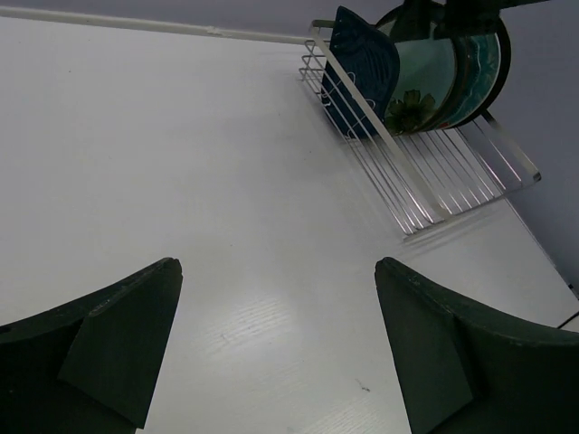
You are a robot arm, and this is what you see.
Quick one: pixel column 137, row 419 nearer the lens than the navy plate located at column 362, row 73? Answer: yes
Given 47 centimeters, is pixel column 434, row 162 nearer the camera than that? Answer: no
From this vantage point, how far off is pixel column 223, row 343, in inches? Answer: 15.0 inches
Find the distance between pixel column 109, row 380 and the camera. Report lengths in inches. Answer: 3.5 inches
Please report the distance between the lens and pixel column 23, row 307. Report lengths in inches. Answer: 12.8 inches
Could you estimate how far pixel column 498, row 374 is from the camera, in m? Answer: 0.063 meters
